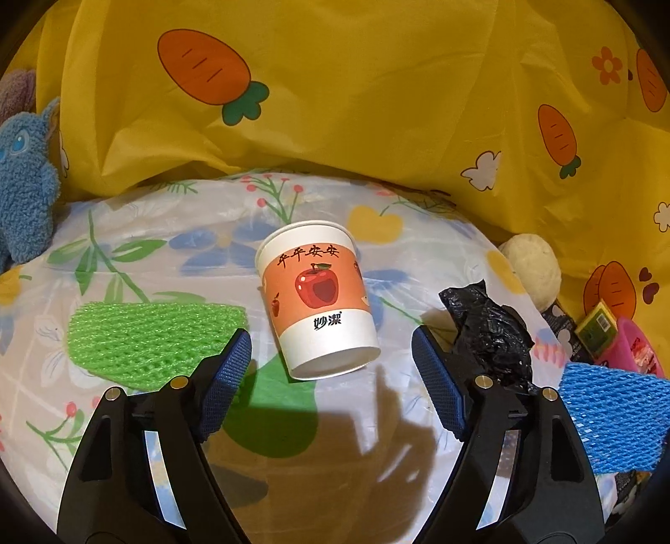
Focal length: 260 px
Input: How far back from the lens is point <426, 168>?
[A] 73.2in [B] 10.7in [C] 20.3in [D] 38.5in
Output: [B] 10.7in
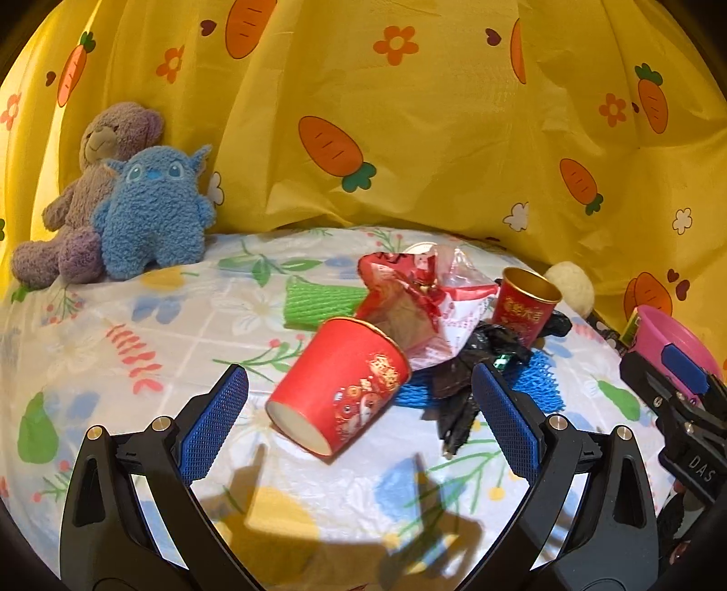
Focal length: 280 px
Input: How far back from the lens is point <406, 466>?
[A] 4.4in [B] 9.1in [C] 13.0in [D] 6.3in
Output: [D] 6.3in
